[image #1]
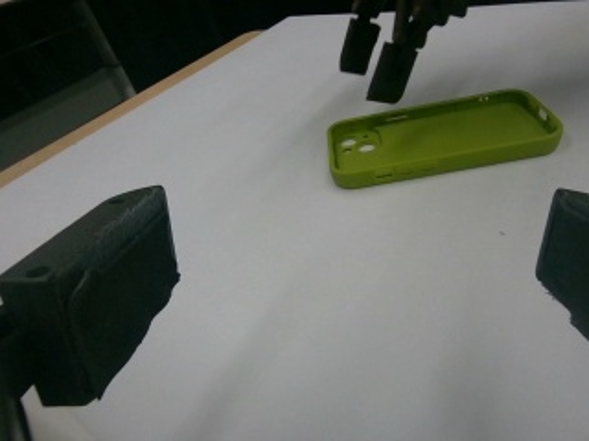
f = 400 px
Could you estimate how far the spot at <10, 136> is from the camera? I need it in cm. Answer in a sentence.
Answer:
I'd say 159.8 centimetres.
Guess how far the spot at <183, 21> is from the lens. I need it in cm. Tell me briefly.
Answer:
243.3 centimetres or so.
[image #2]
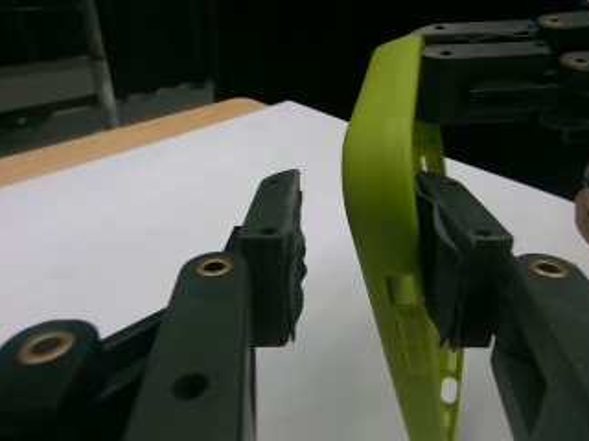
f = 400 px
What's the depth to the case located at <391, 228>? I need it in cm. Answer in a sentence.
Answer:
I'd say 8.8 centimetres.
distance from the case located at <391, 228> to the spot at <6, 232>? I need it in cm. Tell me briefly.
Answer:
Straight line: 32.5 centimetres.
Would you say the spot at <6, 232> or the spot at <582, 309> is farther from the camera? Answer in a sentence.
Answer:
The spot at <6, 232> is farther.
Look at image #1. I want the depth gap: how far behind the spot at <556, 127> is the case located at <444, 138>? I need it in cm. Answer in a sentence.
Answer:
The case located at <444, 138> sits 3.9 centimetres further back.
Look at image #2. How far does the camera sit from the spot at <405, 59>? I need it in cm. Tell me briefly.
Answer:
10.7 centimetres, roughly.
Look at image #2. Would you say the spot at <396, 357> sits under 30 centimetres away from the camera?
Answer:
Yes
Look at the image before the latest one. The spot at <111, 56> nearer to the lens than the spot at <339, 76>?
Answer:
No
